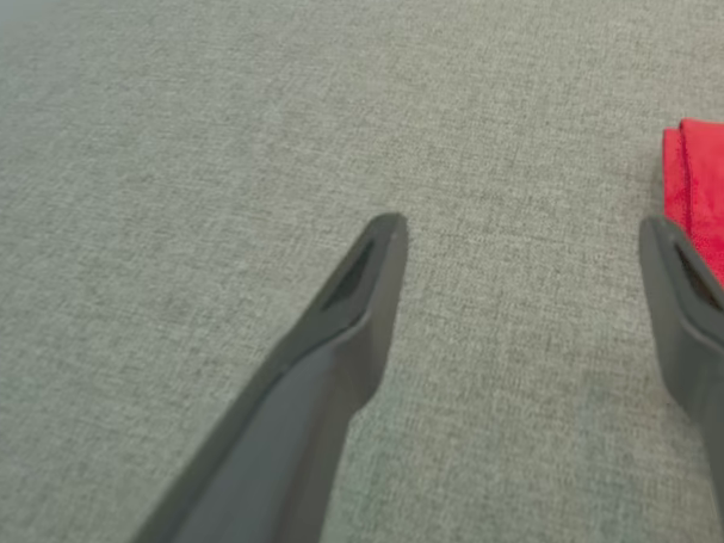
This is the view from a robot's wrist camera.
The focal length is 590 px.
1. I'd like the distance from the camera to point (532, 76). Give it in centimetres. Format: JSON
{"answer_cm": 19}
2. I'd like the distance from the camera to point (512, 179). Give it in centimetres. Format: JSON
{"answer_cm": 17}
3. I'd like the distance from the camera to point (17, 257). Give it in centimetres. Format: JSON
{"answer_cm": 19}
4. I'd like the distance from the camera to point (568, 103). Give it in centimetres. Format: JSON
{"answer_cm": 18}
